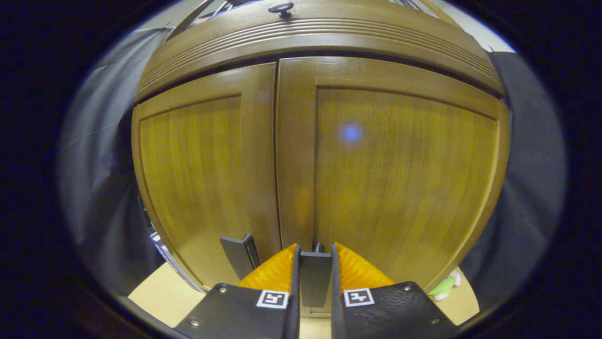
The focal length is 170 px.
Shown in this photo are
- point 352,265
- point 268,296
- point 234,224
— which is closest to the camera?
point 268,296

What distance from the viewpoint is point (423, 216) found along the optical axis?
13.6 centimetres

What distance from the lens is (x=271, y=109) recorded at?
0.413 ft

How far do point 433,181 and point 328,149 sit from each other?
10.7 cm

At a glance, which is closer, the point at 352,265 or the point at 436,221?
the point at 352,265

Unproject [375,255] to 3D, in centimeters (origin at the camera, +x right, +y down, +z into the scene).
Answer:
(8.6, 11.5, 16.2)

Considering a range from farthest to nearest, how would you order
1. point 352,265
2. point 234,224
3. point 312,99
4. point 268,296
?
point 234,224 > point 312,99 > point 352,265 > point 268,296

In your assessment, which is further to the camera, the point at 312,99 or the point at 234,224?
the point at 234,224

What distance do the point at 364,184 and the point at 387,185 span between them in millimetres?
22

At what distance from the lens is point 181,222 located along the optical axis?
0.653ft

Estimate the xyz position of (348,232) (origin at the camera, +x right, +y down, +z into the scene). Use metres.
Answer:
(0.047, 0.071, 0.155)

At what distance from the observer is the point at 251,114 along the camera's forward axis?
0.130 m

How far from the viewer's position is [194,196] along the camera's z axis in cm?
17.5

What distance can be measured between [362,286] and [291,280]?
4.3 cm

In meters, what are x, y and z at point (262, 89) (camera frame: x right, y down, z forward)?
(-0.032, -0.074, 0.122)

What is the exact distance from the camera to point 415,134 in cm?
11.4

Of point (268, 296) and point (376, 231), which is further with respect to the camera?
point (376, 231)

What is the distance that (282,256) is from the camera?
0.117 m

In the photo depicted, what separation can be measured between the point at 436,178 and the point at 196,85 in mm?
256

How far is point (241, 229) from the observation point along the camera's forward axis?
175mm

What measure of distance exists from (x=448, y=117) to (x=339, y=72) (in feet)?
0.347

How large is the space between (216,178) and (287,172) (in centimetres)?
7.8

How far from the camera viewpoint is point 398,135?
117 mm
